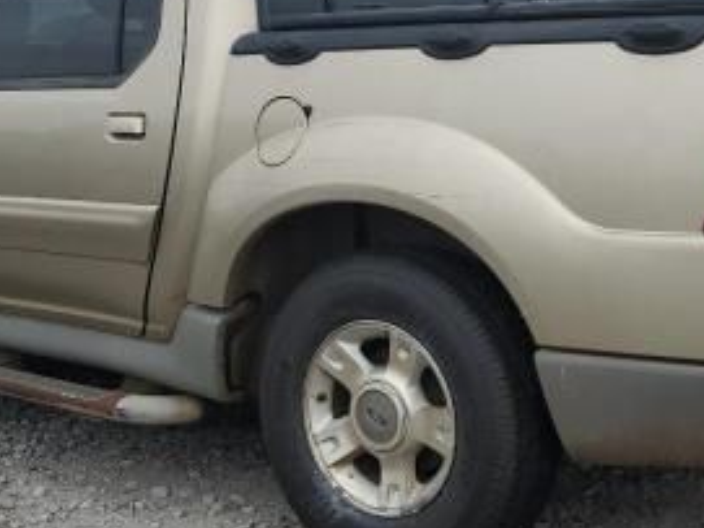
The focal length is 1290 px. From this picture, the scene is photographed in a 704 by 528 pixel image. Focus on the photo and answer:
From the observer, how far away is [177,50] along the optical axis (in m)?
3.42

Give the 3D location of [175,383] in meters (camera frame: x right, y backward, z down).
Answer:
(-0.48, -3.55, 0.33)

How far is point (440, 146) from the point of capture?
2919mm

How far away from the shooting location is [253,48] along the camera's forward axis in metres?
3.33

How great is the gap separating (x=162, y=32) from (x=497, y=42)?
1.05 metres

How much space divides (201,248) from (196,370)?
338mm

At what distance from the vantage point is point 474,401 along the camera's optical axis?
2929 millimetres

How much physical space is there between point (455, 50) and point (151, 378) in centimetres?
132

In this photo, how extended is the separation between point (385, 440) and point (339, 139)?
28.9 inches

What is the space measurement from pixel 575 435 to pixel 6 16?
7.32 feet

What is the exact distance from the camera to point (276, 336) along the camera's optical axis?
129 inches

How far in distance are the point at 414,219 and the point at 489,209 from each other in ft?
1.10

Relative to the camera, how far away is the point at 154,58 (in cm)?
348

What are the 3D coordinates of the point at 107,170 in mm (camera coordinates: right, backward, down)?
(-675, -3559, -260)

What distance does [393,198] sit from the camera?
2.98 meters

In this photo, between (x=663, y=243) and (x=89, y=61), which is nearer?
(x=663, y=243)

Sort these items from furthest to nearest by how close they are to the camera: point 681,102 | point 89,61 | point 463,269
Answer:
point 89,61
point 463,269
point 681,102

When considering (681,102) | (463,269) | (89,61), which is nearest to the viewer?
(681,102)

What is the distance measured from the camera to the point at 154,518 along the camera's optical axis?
3751 mm

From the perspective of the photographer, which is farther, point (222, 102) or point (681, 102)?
point (222, 102)

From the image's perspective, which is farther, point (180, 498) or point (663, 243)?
point (180, 498)

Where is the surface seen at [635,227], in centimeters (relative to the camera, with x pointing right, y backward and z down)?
(59, -268, -8)

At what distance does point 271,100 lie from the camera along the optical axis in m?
3.26
